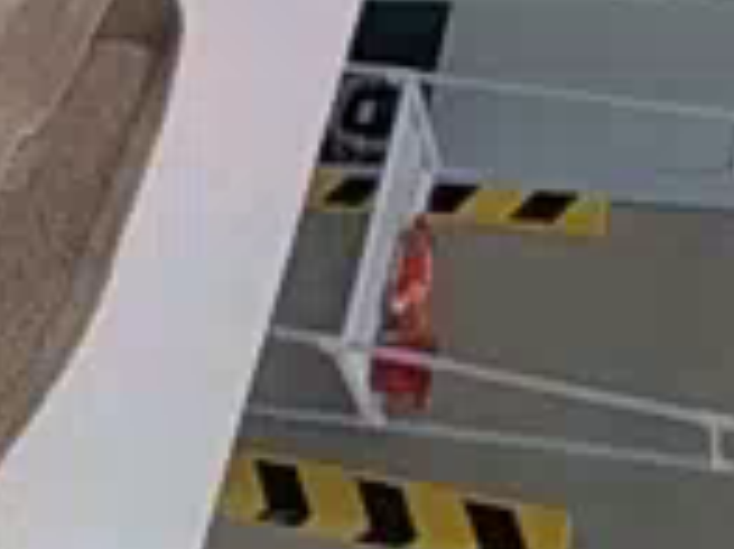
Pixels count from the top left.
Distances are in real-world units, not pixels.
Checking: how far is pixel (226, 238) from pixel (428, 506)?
171.4 centimetres
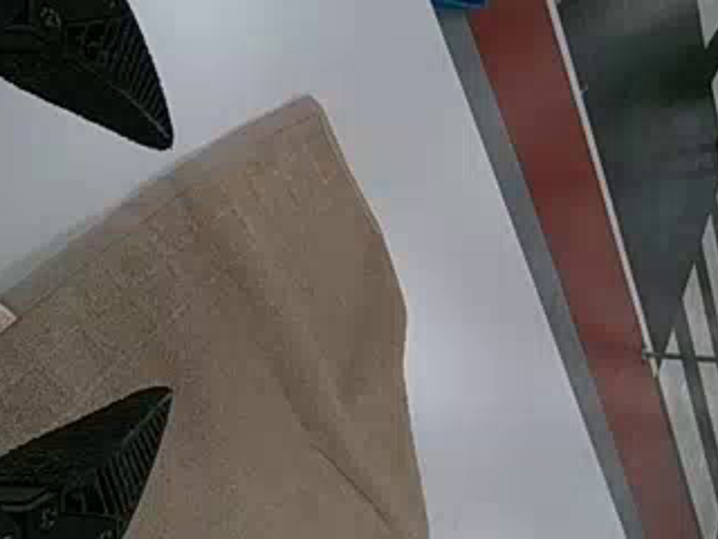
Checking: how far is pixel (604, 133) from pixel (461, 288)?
303.8 centimetres
